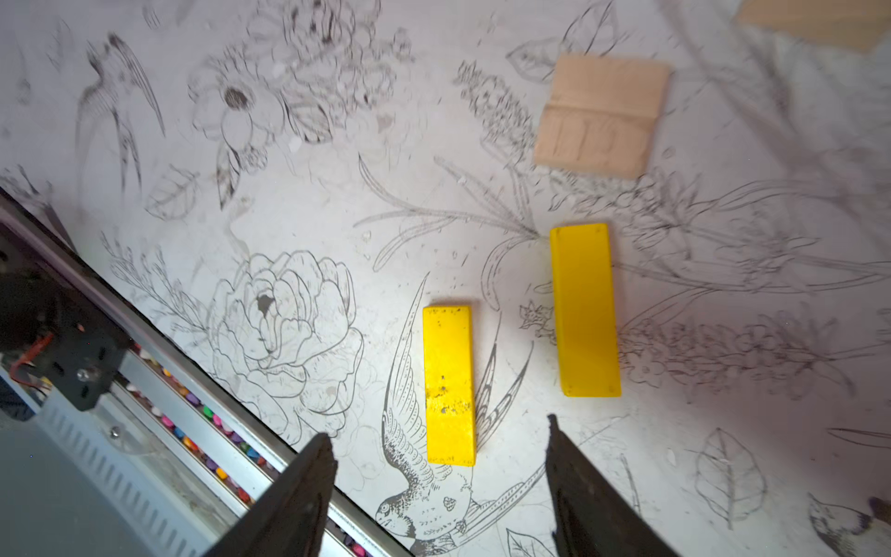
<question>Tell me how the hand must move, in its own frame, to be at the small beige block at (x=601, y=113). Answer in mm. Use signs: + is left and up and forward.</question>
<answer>-91, 84, 135</answer>
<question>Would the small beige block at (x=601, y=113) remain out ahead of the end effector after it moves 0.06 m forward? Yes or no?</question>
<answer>Yes</answer>
